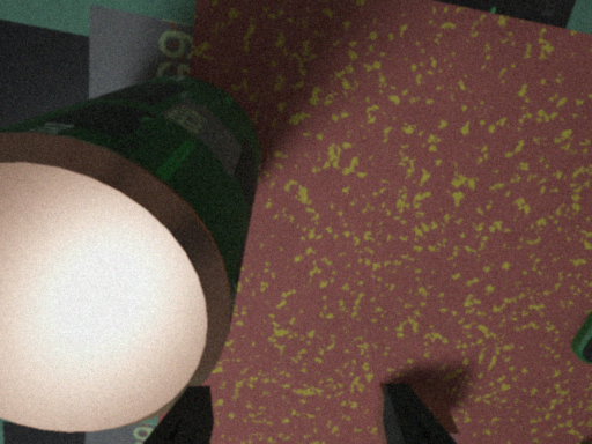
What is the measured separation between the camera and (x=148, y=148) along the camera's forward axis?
0.280 feet

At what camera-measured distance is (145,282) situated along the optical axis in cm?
8.1

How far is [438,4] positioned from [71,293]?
6.54 inches

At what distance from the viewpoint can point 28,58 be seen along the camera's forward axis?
7.09 inches

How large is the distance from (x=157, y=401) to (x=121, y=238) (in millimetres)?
37

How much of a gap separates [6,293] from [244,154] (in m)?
0.080

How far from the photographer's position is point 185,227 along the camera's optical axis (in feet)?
0.259

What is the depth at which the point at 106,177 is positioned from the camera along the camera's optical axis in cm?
7.4

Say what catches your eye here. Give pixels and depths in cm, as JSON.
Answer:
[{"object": "can", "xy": [120, 251], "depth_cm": 7.8}]

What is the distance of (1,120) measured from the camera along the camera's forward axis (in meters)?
0.189

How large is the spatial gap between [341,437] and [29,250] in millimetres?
232

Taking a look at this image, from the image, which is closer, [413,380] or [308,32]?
[308,32]

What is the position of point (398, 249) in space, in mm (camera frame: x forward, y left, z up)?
(216, -49, -13)

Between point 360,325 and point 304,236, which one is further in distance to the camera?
point 360,325

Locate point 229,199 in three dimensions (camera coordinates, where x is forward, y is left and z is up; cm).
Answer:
(10.5, 1.6, 0.5)

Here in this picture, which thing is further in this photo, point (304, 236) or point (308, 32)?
point (304, 236)

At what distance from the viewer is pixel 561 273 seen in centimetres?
22.3

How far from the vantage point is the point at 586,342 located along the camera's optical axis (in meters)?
0.229
